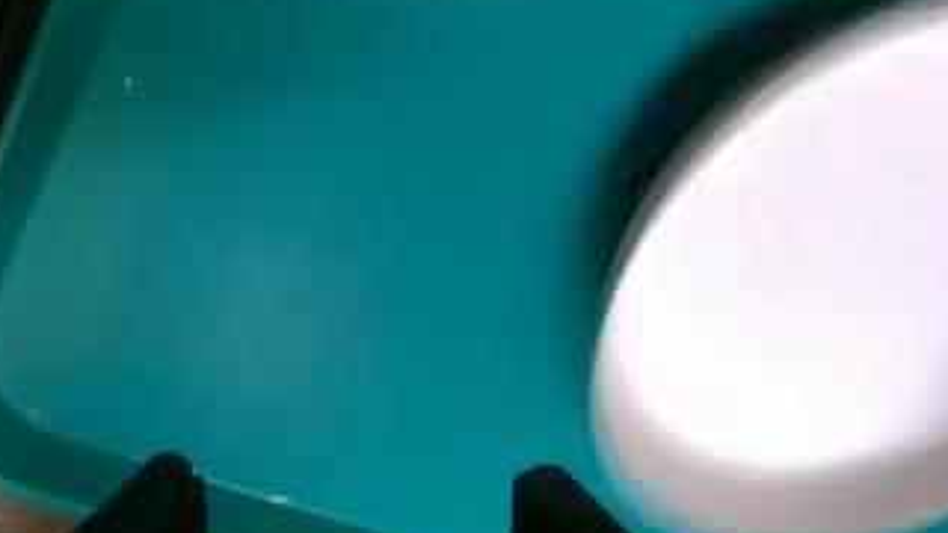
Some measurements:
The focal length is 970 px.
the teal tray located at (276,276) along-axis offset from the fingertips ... 0.160 m.
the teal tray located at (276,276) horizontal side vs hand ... Left.
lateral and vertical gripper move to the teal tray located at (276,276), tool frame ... 0.023 m left, then 0.077 m down.
